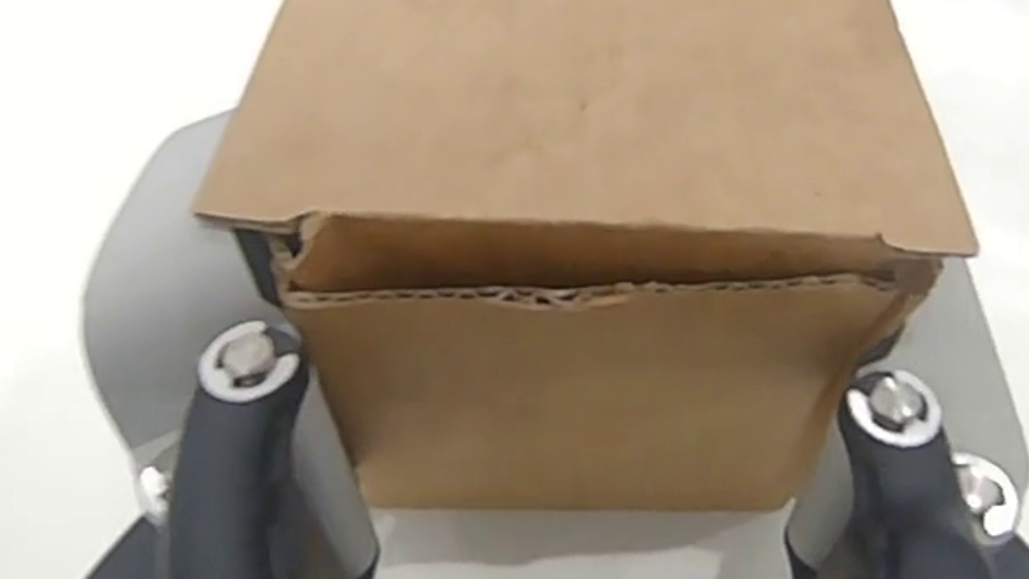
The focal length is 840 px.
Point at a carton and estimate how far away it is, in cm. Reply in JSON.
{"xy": [586, 84], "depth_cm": 10.5}
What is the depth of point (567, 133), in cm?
9.9
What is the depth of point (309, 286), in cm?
9.6
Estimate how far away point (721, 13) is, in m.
0.115
